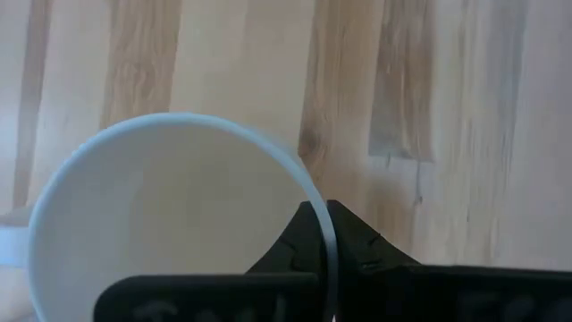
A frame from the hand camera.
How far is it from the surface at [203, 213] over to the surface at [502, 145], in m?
roughly 0.182 m
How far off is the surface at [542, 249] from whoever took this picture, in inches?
roughly 6.9 in
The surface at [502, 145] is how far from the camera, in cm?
roughly 17.7 cm
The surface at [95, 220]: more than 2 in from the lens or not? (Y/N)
Y
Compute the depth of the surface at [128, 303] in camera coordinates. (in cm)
roughly 3.6 cm
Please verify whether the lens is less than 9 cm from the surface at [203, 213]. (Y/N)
N
